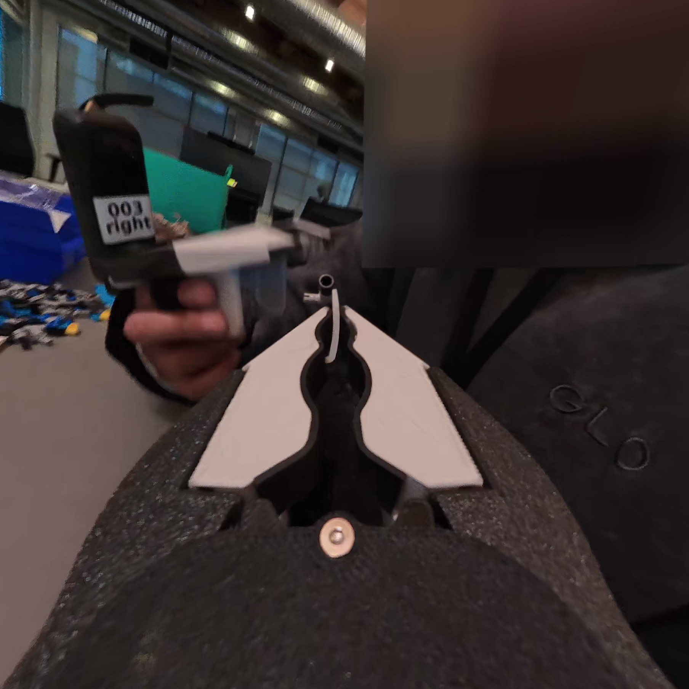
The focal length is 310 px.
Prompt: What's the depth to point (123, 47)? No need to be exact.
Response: 4.81m

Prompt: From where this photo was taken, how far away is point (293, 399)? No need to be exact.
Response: 0.08m

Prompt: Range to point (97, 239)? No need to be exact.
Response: 0.21m

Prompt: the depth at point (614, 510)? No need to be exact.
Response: 0.19m

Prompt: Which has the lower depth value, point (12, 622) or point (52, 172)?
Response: point (12, 622)

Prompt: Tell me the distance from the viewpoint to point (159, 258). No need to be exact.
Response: 0.16m

